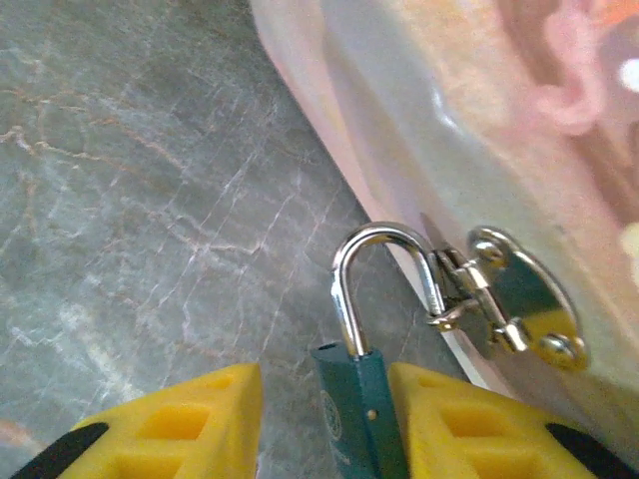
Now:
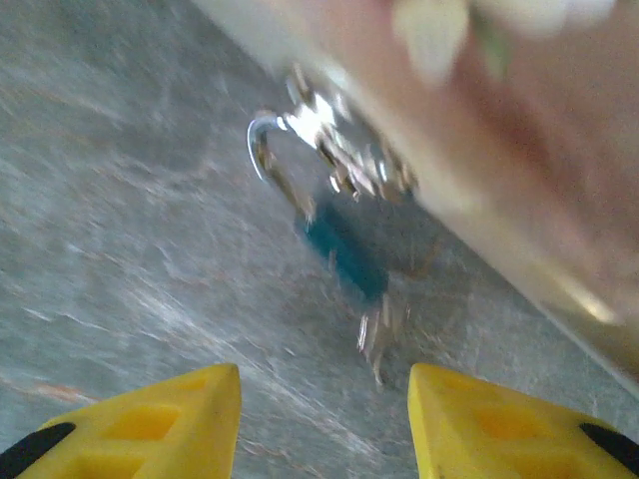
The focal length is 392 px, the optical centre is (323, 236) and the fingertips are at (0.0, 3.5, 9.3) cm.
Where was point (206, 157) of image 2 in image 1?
[260, 236]
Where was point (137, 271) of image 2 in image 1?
[150, 322]
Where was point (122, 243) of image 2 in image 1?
[146, 290]
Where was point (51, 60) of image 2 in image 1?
[145, 105]
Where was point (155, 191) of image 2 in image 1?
[198, 250]
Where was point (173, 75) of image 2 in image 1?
[255, 157]
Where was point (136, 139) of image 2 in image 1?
[197, 197]
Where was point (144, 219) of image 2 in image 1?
[178, 273]
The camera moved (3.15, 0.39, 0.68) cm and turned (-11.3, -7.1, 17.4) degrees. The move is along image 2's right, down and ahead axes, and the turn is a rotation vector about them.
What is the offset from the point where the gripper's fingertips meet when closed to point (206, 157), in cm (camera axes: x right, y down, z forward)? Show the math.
Match in image 1: (260, 236)
Lens distortion: small
With the camera's turn undone = (260, 236) rotated by (11.3, 7.1, -17.4) degrees = (299, 171)
Shift in x = 299 - 206 = 93 px
Pixels from centre = 299 - 323 = -24 px
Depth = (focal length × move right - pixels from centre × move ahead) / shift = (392 × 3.15 - (-24) × 0.68) / 93 = (1234.8 - (-16.32)) / 93 = 1251.12 / 93 = 13.5 cm
Right of the camera = (x - centre x) × depth / focal length = (206 - 323) × 13.5 / 392 = -4.0 cm
Down from the camera = (y - centre y) × depth / focal length = (157 - 236) × 13.5 / 392 = -2.7 cm
From the fingertips = (right, down, depth) - fingertips = (-4.0, -2.7, 13.5) - (0.0, 3.5, 9.3) = (-4.0, -6.2, 4.2) cm
Between the fingers? no
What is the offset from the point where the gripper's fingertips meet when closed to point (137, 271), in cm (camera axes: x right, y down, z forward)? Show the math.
Match in image 1: (150, 322)
Lens distortion: small
With the camera's turn undone = (150, 322) rotated by (11.3, 7.1, -17.4) degrees = (229, 279)
Shift in x = 229 - 137 = 92 px
Pixels from centre = 229 - 323 = -94 px
Depth = (focal length × move right - pixels from centre × move ahead) / shift = (392 × 3.15 - (-94) × 0.68) / 92 = (1234.8 - (-63.92)) / 92 = 1298.72 / 92 = 14.1 cm
Right of the camera = (x - centre x) × depth / focal length = (137 - 323) × 14.1 / 392 = -6.7 cm
Down from the camera = (y - centre y) × depth / focal length = (271 - 236) × 14.1 / 392 = 1.3 cm
From the fingertips = (right, down, depth) - fingertips = (-6.7, 1.3, 14.1) - (0.0, 3.5, 9.3) = (-6.7, -2.2, 4.8) cm
Between the fingers? no
